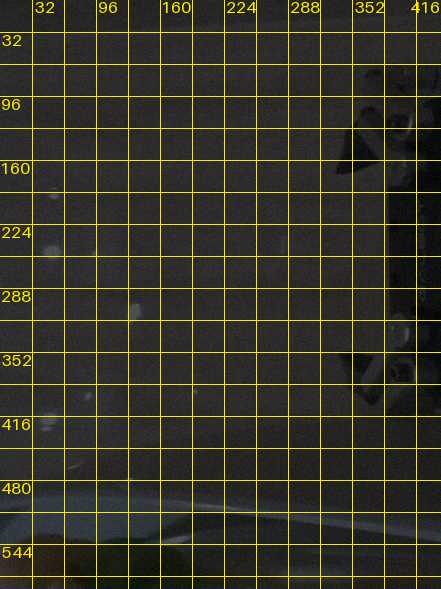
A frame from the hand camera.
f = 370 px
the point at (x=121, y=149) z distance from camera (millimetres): 587
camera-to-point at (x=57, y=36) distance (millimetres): 579
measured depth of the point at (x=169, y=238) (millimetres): 590
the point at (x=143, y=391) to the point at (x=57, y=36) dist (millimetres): 586
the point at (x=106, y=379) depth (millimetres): 624
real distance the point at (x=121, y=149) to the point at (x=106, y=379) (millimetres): 375
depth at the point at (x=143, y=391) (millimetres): 617
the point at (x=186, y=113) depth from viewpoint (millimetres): 567
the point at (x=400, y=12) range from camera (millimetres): 509
